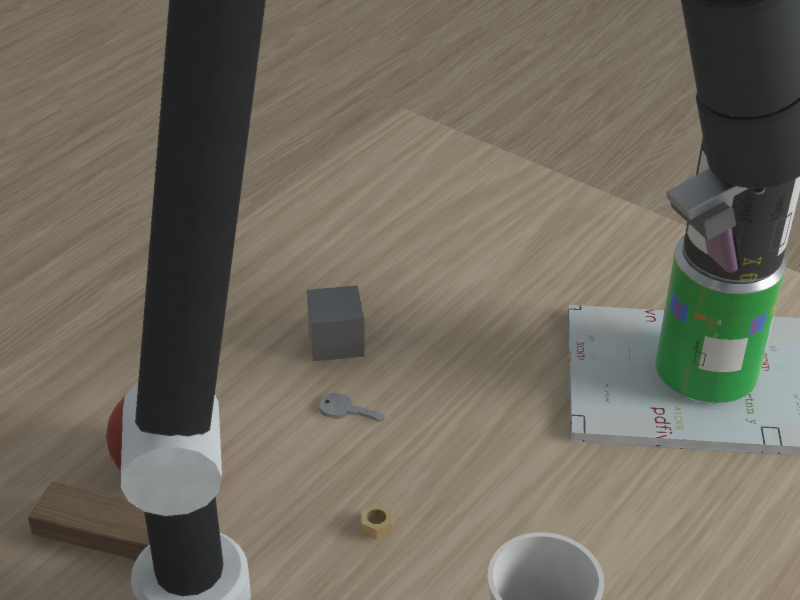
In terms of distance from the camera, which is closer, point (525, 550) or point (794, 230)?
point (525, 550)

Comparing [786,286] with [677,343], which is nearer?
[677,343]

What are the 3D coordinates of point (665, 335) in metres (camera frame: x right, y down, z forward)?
(0.187, 0.025, 0.957)

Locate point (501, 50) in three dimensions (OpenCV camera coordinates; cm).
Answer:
(23.7, -58.3, 316.9)

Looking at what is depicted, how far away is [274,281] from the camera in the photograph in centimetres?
108.0

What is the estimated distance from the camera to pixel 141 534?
0.86 meters

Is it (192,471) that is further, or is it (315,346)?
(315,346)

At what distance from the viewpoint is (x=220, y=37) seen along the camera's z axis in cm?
57.0

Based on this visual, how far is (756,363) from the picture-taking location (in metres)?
0.95

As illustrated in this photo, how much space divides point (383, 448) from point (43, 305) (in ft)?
5.38

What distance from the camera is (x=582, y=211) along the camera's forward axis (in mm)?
1156

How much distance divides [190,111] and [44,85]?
2.57 metres

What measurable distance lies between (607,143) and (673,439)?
2.00 meters

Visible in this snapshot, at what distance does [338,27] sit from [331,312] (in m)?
2.35

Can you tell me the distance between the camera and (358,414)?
0.96 meters

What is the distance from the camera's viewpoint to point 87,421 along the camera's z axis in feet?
3.15

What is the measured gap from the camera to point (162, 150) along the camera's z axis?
615 mm

